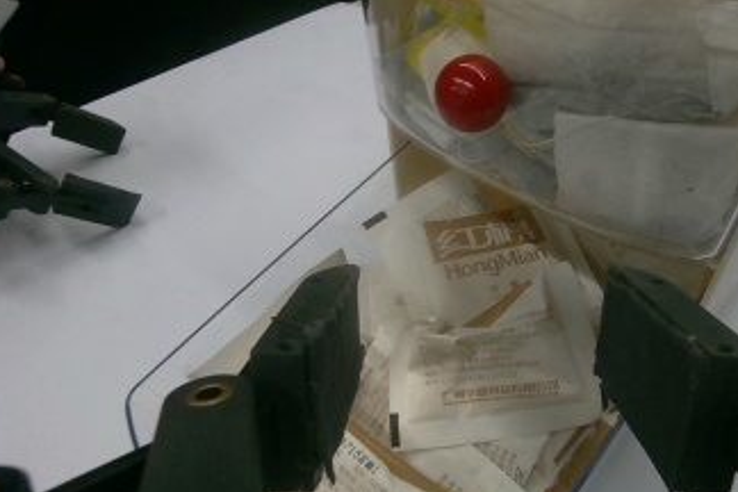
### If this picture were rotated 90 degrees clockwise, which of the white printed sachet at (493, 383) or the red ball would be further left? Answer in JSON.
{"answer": "the white printed sachet"}

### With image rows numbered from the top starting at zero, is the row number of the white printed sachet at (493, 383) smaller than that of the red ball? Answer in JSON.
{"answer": "no"}

